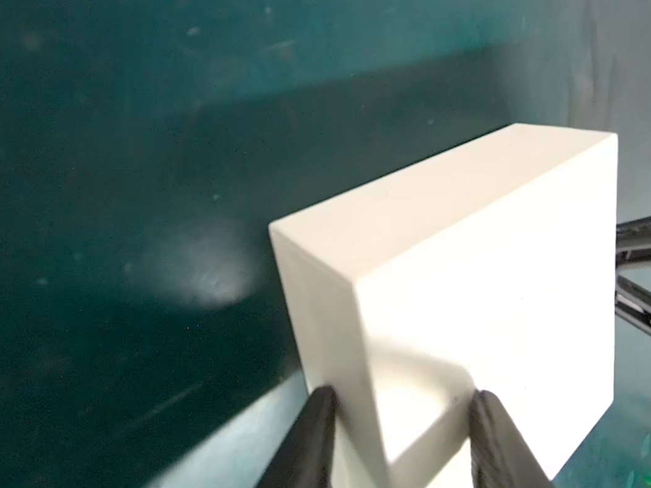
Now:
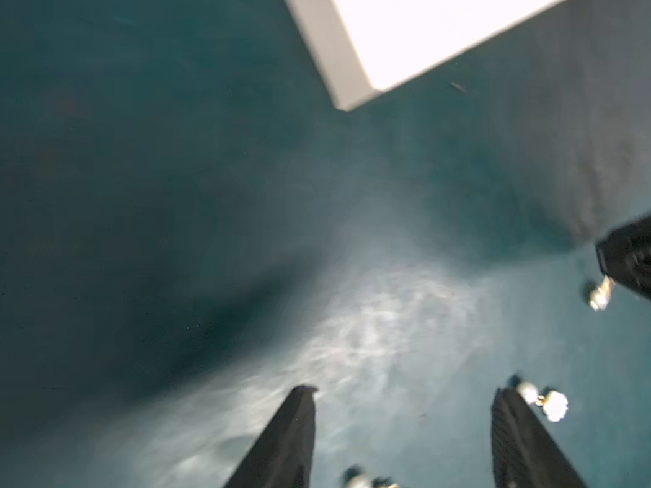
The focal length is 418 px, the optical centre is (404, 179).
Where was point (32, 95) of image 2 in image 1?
out of view
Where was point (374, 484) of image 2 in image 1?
out of view
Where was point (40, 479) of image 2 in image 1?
out of view
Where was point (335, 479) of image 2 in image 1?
out of view
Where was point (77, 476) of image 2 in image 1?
out of view
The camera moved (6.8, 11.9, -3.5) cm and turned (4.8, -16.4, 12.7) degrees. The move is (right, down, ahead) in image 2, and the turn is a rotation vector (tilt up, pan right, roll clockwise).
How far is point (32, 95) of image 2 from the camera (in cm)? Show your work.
Match in image 1: out of view, so can't triangulate
Depth ≈ 11.3 cm
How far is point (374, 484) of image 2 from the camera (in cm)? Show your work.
Match in image 1: out of view, so can't triangulate
Depth ≈ 15.2 cm
